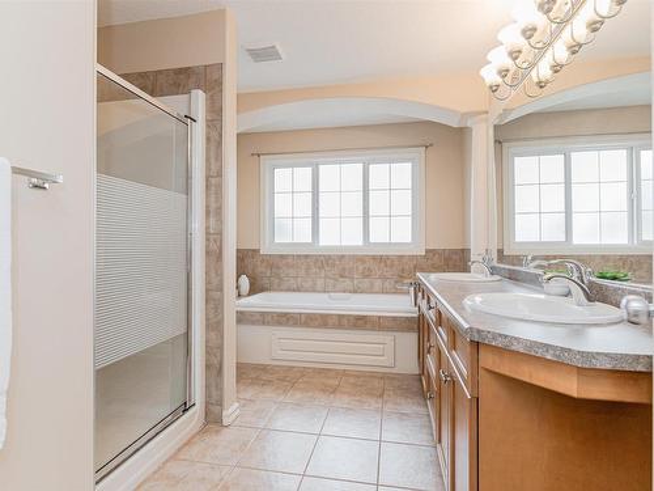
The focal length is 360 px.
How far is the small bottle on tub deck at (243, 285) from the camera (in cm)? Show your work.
Edge pixels: (243, 274), (243, 296)
True size ≈ 25.9 cm
Apparent size = 296 - 274 = 22 px
Distance = focal length * true size / apparent size = 360 * 25.9 / 22 = 423.8 cm
